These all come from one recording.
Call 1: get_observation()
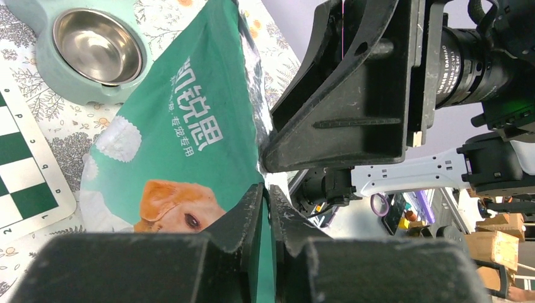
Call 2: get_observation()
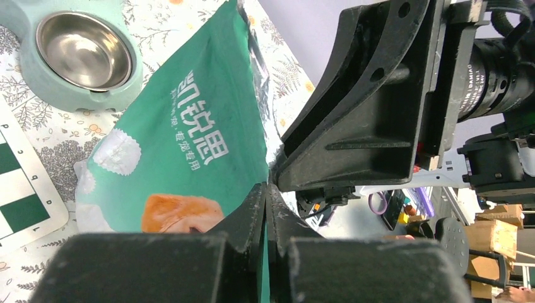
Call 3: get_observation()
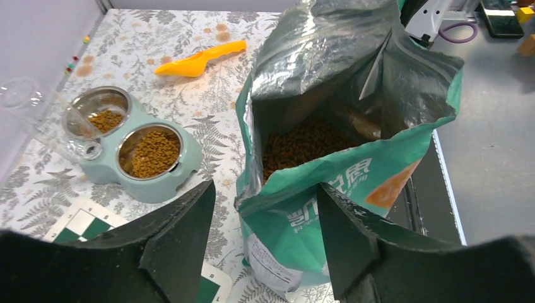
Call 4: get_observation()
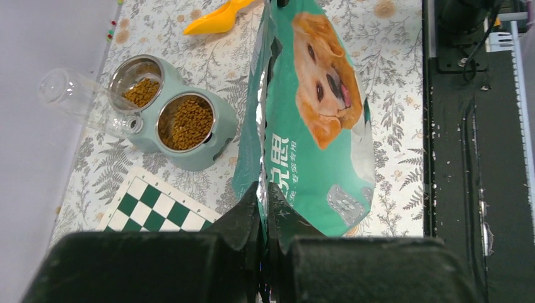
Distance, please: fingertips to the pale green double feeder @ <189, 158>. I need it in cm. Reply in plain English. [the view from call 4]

The distance separating the pale green double feeder @ <189, 158> from the fingertips is 36.3 cm.

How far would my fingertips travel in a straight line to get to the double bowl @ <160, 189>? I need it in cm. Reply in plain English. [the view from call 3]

Distance from the fingertips to the double bowl @ <160, 189>: 37.8 cm.

